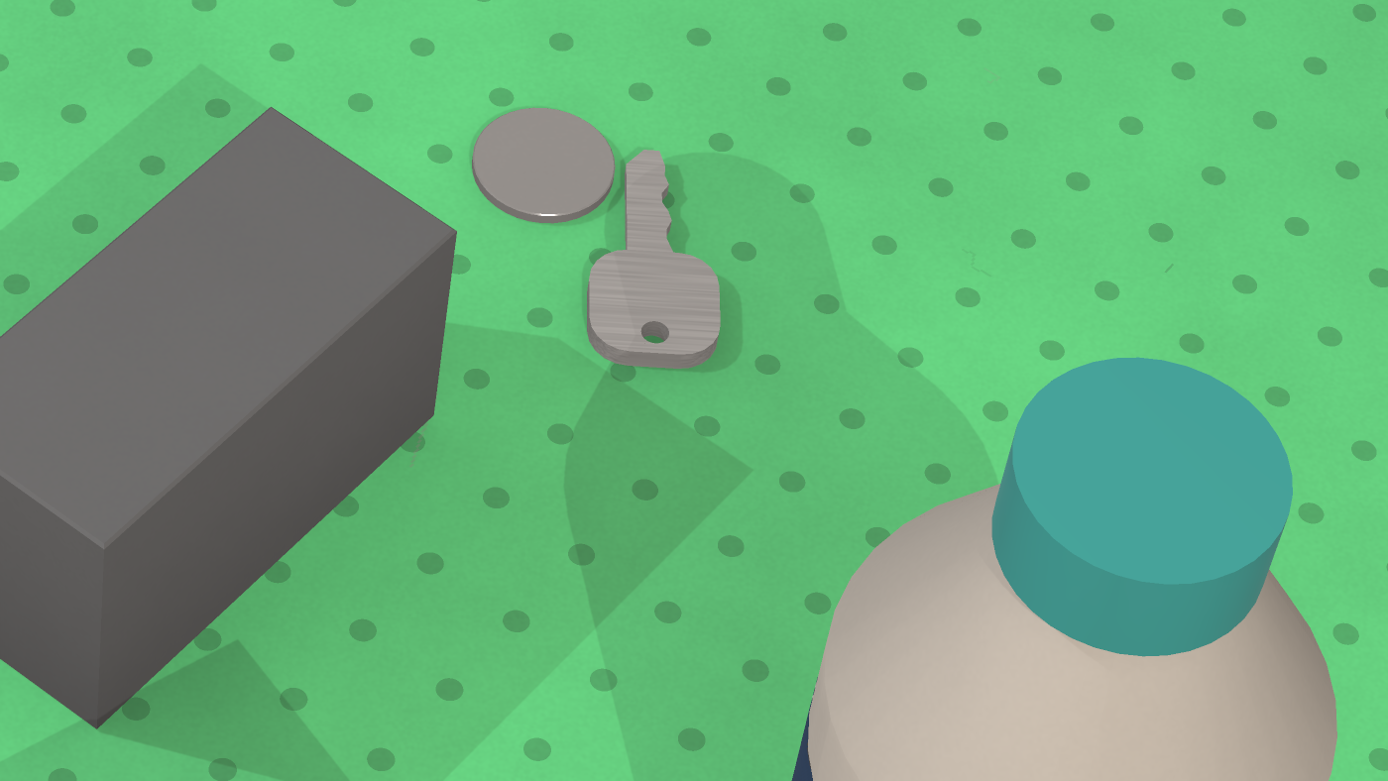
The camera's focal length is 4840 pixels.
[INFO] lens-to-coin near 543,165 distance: 70.2cm
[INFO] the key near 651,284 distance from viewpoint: 68.9cm
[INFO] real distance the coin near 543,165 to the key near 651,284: 2.7cm
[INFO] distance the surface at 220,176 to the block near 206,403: 3.8cm
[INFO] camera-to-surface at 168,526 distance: 61.7cm
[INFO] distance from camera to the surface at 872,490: 67.5cm
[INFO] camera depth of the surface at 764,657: 65.5cm
